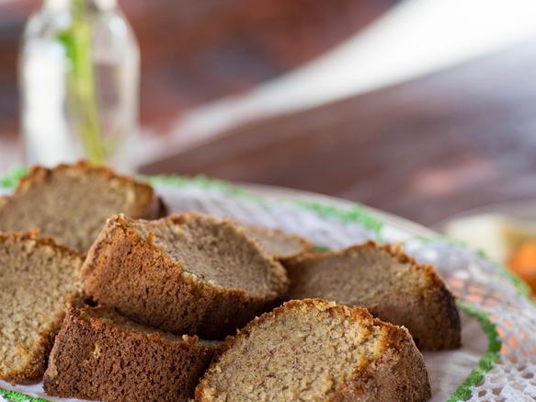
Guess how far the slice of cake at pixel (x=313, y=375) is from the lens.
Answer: 61.9 cm
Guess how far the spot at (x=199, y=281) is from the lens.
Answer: 63.8 cm
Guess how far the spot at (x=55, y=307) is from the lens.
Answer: 65.6 cm
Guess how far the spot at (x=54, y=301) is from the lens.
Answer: 65.9 cm
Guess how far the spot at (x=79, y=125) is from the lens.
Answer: 88.6 cm
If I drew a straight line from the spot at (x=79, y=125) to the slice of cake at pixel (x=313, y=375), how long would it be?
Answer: 30.8 cm
